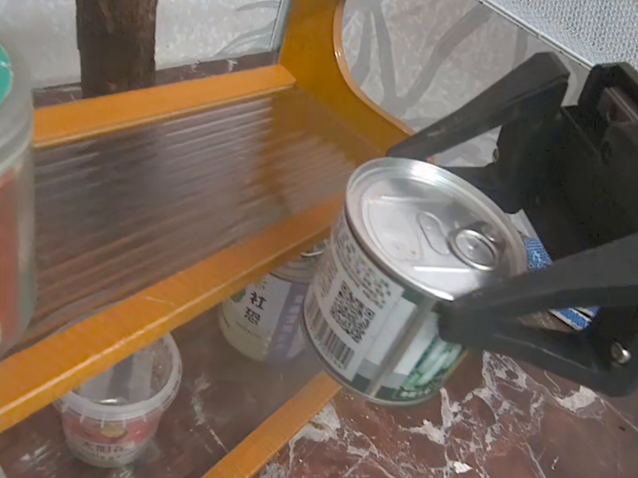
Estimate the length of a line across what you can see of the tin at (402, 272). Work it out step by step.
Real size: about 9.3 cm
Opposite edges: (330, 373), (466, 184)
Size in pixels = sqrt((466 - 330)^2 + (373 - 184)^2) = 233 px
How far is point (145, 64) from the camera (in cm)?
41.2
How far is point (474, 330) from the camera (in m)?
0.178
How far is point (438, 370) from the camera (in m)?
0.204
